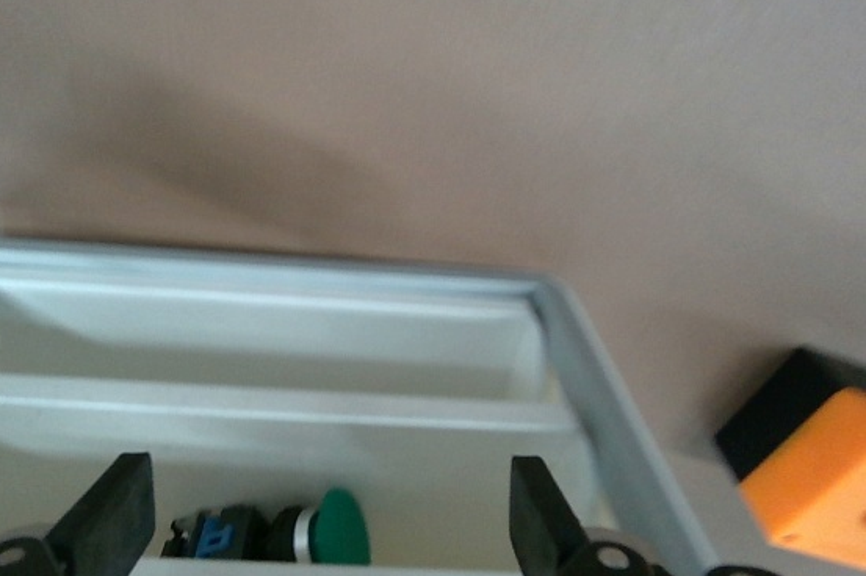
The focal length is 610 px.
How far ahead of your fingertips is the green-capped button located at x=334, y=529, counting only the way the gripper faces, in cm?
5.6 cm
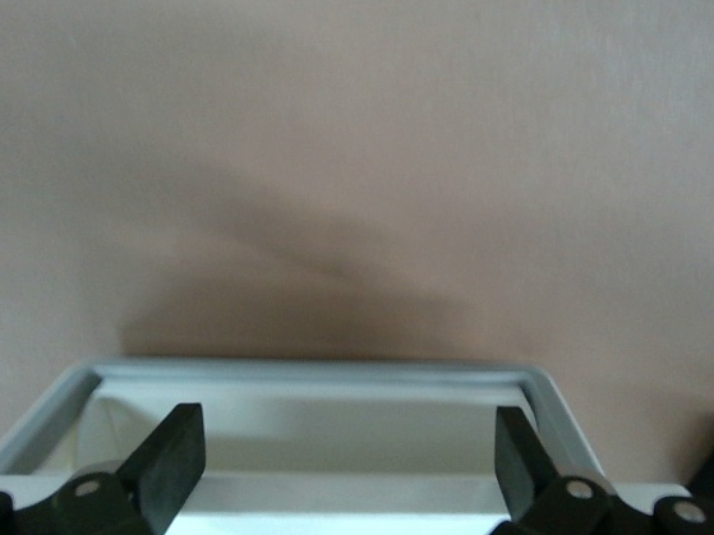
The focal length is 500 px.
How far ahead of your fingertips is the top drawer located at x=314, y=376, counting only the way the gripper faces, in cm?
12.4 cm
